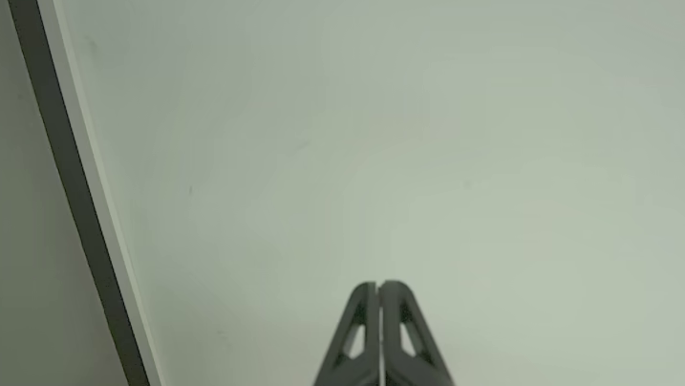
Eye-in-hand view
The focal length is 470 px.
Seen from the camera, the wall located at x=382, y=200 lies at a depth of 700 millimeters.
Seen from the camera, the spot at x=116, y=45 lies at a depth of 657 millimeters.
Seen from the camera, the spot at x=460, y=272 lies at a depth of 732 millimeters.
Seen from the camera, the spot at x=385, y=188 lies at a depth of 693 millimeters.
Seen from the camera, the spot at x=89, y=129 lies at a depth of 699 millimeters.
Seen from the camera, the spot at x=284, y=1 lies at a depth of 616 millimeters.
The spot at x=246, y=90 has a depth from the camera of 661 millimeters.
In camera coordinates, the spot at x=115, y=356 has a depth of 848 millimeters.
